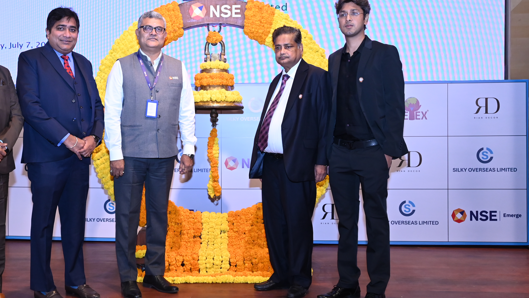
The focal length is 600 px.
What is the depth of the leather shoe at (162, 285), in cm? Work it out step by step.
Edges: (143, 277), (178, 289)
Actual size across the view ≈ 23.8 cm
Size in pixels = √((178 - 143)² + (289 - 277)²) = 37 px
Depth = focal length · actual size / size in pixels = 600 · 23.8 / 37 = 385.9 cm
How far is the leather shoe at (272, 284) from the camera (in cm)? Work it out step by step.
Edges: (253, 287), (290, 283)
Actual size across the view ≈ 23.5 cm
Size in pixels = √((290 - 253)² + (287 - 283)²) = 37 px
Depth = focal length · actual size / size in pixels = 600 · 23.5 / 37 = 381.1 cm
